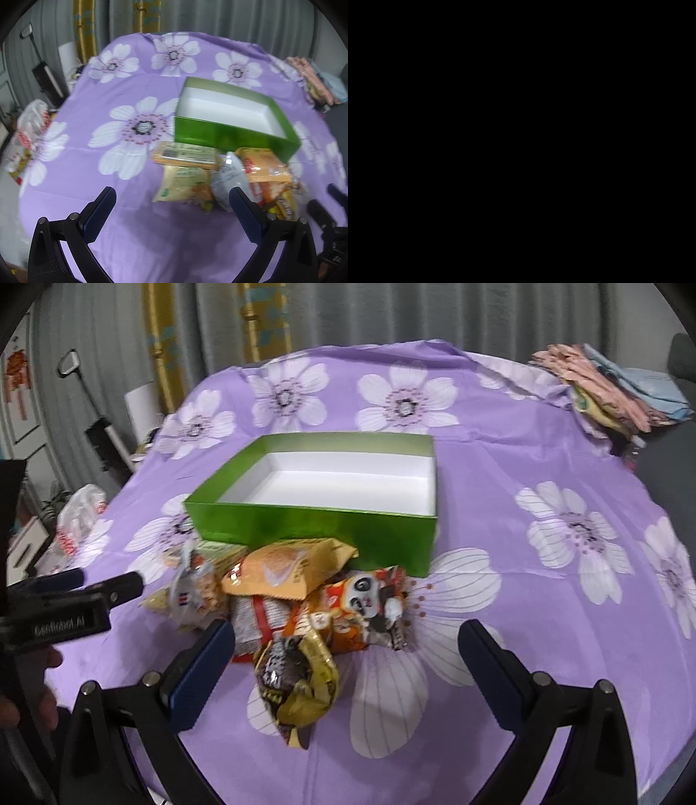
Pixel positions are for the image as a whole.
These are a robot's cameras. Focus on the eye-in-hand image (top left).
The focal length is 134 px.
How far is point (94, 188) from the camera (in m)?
0.18
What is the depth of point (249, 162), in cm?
16.6
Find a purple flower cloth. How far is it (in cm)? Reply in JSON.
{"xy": [122, 109], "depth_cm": 32.8}
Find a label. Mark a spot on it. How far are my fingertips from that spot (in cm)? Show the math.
Where the fingertips would meet: pixel (172, 183), depth ≈ 13.1 cm
Label: pixel (187, 155), depth ≈ 20.6 cm
Forward = object depth - fingertip depth = 20.6 - 13.1 = 7.5 cm
Right of the fingertips ≈ 2.3 cm
Down from the fingertips ≈ -2.4 cm
Straight-line distance = √(forward² + right² + down²) = √(7.5² + 2.3² + (-2.4)²) = 8.2 cm
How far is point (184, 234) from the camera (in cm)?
15.0
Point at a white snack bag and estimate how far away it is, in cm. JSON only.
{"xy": [228, 183], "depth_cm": 13.4}
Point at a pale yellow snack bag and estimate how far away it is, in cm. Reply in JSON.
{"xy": [183, 185], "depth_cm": 16.5}
